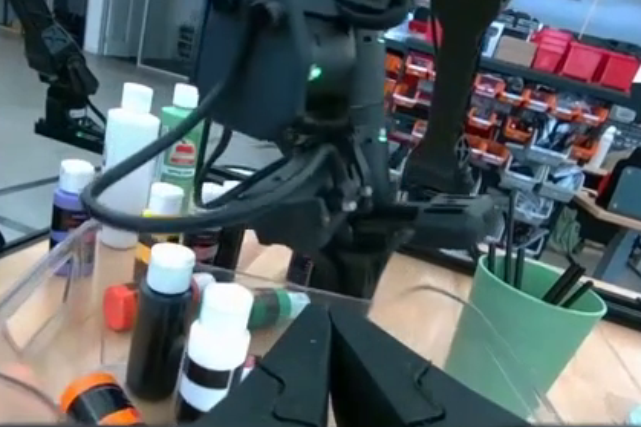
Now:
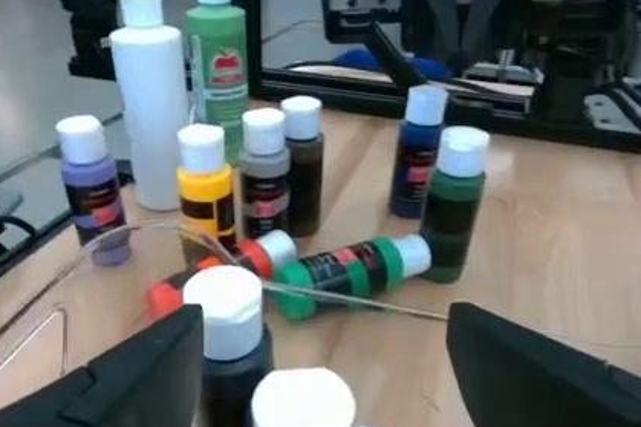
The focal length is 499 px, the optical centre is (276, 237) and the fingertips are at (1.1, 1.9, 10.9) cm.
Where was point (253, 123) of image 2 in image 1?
[204, 190]
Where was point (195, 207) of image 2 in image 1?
[150, 239]
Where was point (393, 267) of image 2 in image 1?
[284, 308]
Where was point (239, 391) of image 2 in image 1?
[171, 313]
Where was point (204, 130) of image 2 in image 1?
[169, 187]
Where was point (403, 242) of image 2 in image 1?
[293, 294]
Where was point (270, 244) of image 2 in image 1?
[199, 276]
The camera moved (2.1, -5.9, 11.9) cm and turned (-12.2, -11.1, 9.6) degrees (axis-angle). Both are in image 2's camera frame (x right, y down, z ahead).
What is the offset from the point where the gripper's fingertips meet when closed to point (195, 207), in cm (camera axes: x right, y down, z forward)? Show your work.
Same point in image 1: (150, 239)
Lens distortion: small
Without the rotation = (150, 239) rotated by (12.2, 11.1, -9.6) degrees = (241, 146)
Parallax in y = 146 − 207 = -61 px
Pixels from centre = 146 − 237 = -91 px
Depth = (focal length × move down − pixels from centre × move ahead) ÷ parallax = (499 × (-5.9) − (-91) × 11.9) ÷ (-61) = (-2944.1 − (-1082.9)) ÷ (-61) = -1861.2 ÷ (-61) = 30.5 cm
Right of the camera = (x − centre x) × depth ÷ focal length = (195 − 276) × 30.5 ÷ 499 = -5.0 cm
Down from the camera = (y − centre y) × depth ÷ focal length = (207 − 237) × 30.5 ÷ 499 = -1.8 cm
From the fingertips = (right, down, depth) − fingertips = (-5.0, -1.8, 30.5) − (1.1, 1.9, 10.9) = (-6.1, -3.7, 19.6) cm
Between the fingers? no
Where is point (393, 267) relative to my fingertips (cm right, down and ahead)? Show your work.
Same point in image 1: (284, 308)
Lens distortion: small
Without the rotation = (284, 308) rotated by (12.2, 11.1, -9.6) degrees = (385, 191)
Parallax in y = 191 − 267 = -76 px
Pixels from centre = 191 − 237 = -46 px
Depth = (focal length × move down − pixels from centre × move ahead) ÷ parallax = (499 × (-5.9) − (-46) × 11.9) ÷ (-76) = (-2944.1 − (-547.4)) ÷ (-76) = -2396.7 ÷ (-76) = 31.5 cm
Right of the camera = (x − centre x) × depth ÷ focal length = (393 − 276) × 31.5 ÷ 499 = 7.4 cm
Down from the camera = (y − centre y) × depth ÷ focal length = (267 − 237) × 31.5 ÷ 499 = 1.9 cm
From the fingertips = (right, down, depth) − fingertips = (7.4, 1.9, 31.5) − (1.1, 1.9, 10.9) = (6.3, 0.0, 20.6) cm
Between the fingers? no
